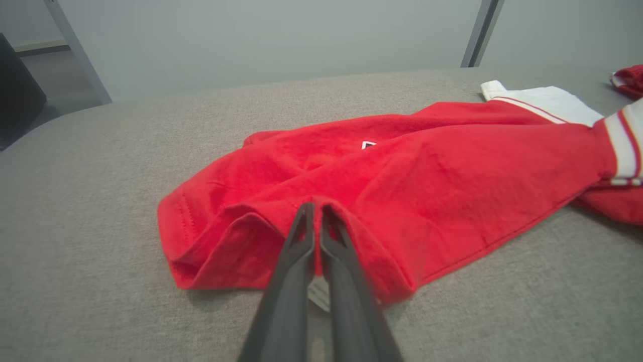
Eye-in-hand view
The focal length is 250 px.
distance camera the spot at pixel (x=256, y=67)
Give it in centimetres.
61.6
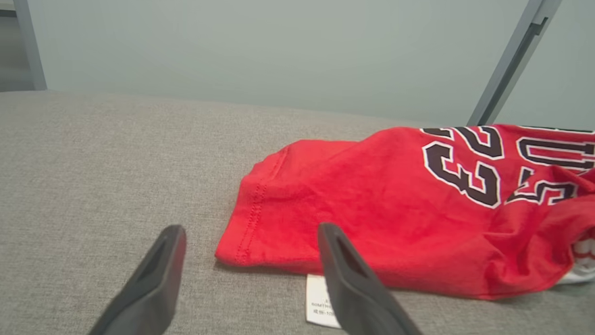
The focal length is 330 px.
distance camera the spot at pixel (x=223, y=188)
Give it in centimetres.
25.6
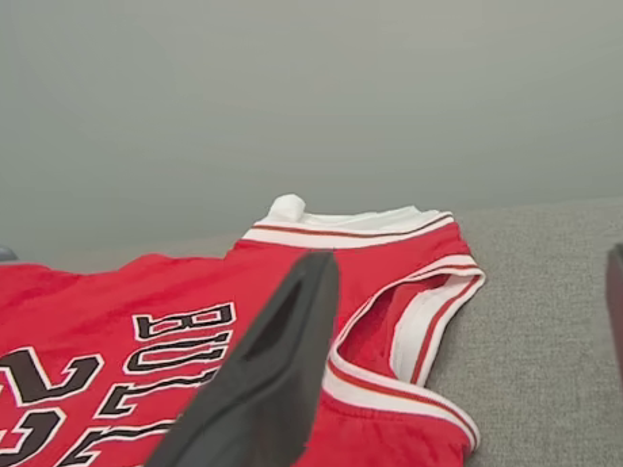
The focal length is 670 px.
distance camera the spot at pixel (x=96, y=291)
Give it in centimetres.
48.6
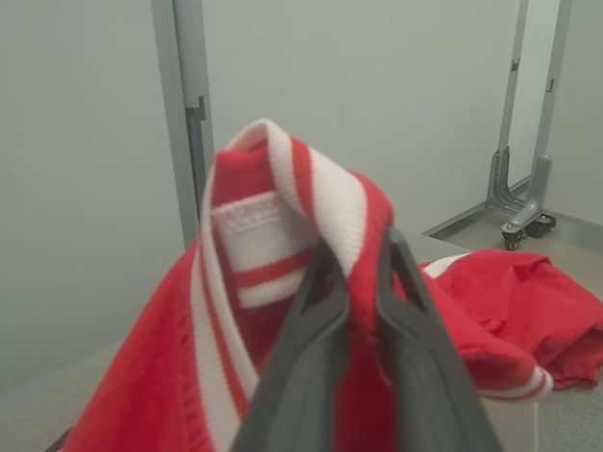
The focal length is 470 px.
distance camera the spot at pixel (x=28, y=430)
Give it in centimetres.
33.4
